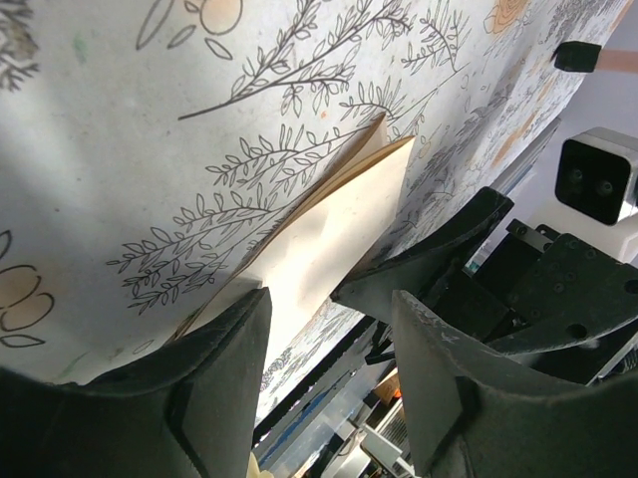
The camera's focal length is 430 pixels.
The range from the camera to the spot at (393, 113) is 15cm.
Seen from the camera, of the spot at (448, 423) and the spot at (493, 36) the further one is the spot at (493, 36).
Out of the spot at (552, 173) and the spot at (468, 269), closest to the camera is the spot at (468, 269).
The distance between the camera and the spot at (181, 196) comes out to 9cm.
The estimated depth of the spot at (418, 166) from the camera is 21cm.
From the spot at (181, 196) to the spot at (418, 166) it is 14cm.
